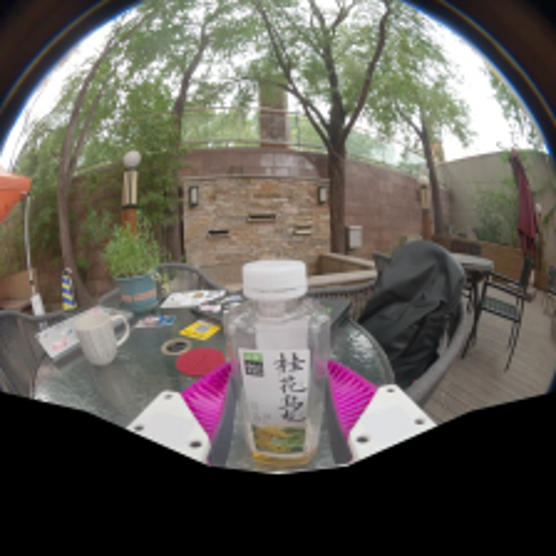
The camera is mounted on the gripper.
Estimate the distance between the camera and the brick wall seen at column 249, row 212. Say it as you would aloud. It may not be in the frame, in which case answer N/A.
three hundred thirty centimetres

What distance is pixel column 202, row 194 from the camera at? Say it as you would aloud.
three hundred two centimetres

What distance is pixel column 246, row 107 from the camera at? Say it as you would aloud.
three hundred eight centimetres

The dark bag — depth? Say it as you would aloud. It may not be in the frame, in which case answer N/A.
forty-six centimetres

